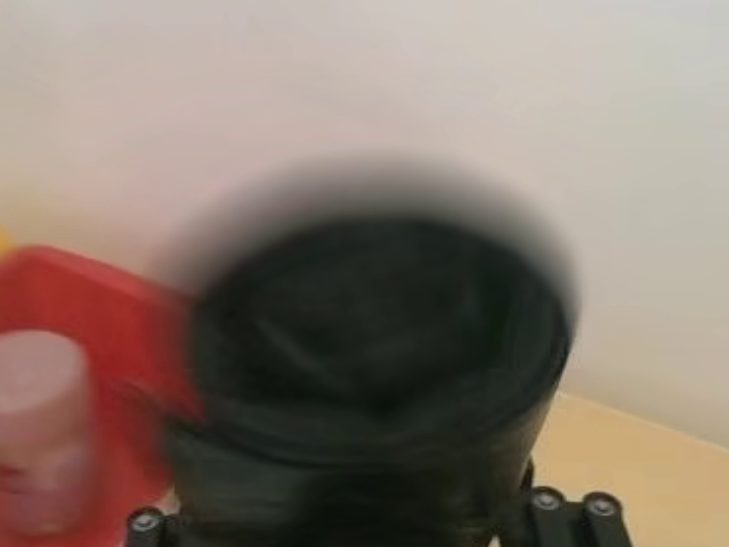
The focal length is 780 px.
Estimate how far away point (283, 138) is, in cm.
38.6
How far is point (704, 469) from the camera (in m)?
0.327
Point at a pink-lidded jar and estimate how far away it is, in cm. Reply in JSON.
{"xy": [24, 383], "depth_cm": 30.9}
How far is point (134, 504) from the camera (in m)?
0.361
